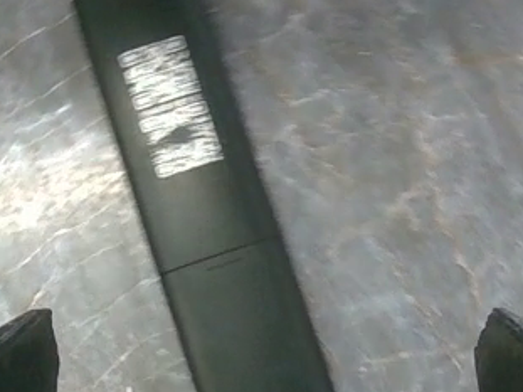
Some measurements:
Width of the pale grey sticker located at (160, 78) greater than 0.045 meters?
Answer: no
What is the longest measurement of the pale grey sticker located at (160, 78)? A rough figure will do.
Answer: approx. 0.04 meters
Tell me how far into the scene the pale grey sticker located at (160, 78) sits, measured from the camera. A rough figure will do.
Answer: approx. 0.22 meters
